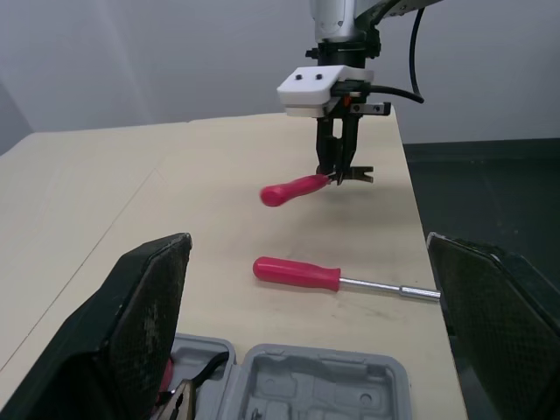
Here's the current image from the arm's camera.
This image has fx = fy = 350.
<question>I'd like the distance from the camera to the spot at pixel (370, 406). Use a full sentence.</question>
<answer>The z-distance from the camera to the spot at pixel (370, 406) is 23.3 cm.</answer>
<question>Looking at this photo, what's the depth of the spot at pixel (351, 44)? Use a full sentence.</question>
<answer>Relative to the camera, the spot at pixel (351, 44) sits at a depth of 30.5 cm.</answer>
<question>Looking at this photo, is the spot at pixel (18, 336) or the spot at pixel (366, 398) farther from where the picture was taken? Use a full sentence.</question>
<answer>Between the spot at pixel (18, 336) and the spot at pixel (366, 398), the object deeper in the scene is the spot at pixel (18, 336).</answer>
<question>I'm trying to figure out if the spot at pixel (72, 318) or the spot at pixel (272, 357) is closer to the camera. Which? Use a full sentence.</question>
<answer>When the spot at pixel (72, 318) and the spot at pixel (272, 357) are compared by distance to the camera, the closer is the spot at pixel (72, 318).</answer>
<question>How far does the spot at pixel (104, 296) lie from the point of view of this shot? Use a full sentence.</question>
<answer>From where the picture was taken, the spot at pixel (104, 296) is about 6.5 cm away.</answer>
